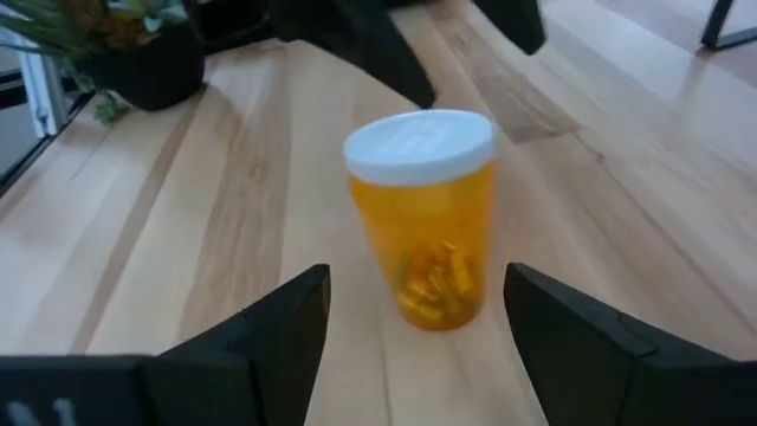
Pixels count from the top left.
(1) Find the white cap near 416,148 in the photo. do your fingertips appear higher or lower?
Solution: lower
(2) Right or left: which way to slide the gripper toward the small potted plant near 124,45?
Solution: left
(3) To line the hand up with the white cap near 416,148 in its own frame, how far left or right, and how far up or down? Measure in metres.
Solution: left: 0.001 metres and up: 0.035 metres
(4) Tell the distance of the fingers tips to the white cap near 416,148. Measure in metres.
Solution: 0.037 metres
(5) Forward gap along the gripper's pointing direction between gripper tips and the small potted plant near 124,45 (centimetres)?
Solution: 22.6 centimetres
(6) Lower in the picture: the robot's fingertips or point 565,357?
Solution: point 565,357
